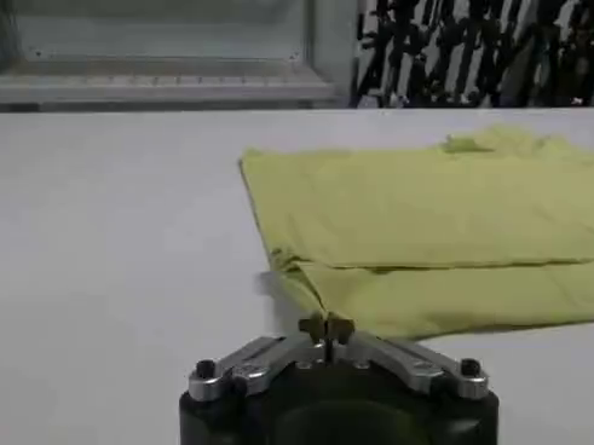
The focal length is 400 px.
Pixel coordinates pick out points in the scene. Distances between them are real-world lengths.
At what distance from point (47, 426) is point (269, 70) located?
1.173 m

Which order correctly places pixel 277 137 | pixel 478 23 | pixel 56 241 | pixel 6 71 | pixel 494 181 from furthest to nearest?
pixel 478 23
pixel 6 71
pixel 277 137
pixel 494 181
pixel 56 241

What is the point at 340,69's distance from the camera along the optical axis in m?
1.059

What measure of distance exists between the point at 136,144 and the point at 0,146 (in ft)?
0.500

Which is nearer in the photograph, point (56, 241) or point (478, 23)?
point (56, 241)

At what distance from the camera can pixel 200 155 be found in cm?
47.6

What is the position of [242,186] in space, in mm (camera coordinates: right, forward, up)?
(-56, 411, 37)

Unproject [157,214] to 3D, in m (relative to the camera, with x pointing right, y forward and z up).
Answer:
(-0.124, 0.356, 0.007)

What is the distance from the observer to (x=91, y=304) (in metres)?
0.256

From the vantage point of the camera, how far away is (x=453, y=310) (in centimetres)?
25.6

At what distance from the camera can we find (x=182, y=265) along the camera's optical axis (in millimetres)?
294

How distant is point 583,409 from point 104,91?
1.071 m

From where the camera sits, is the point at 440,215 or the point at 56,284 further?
the point at 440,215

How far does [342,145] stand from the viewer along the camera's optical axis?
0.522m

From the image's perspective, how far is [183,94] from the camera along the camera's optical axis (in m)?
1.013

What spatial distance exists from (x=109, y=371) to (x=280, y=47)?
132.4 cm

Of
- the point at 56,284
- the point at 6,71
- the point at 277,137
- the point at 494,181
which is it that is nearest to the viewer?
the point at 56,284

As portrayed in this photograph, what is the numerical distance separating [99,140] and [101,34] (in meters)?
0.940

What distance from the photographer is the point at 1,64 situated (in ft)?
3.754

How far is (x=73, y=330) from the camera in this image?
236mm

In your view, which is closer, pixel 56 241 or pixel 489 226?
pixel 56 241

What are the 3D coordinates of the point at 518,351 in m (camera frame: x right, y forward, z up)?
(0.133, 0.235, -0.077)

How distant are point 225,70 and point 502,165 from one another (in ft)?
3.033
